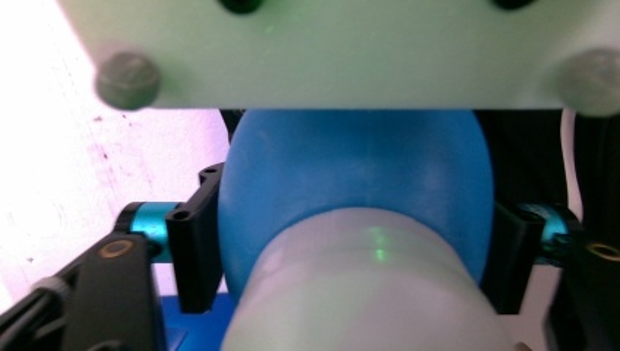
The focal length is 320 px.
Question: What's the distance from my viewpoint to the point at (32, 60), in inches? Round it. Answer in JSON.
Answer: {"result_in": 10}

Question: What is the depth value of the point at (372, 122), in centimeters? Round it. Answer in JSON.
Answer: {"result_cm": 7}

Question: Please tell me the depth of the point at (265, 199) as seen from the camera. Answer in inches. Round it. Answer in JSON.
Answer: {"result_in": 3}

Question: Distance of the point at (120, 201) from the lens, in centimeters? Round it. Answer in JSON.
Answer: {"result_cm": 29}

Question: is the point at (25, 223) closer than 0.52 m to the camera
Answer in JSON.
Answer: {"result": true}

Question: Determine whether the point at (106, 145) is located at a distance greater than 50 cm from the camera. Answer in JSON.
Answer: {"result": false}

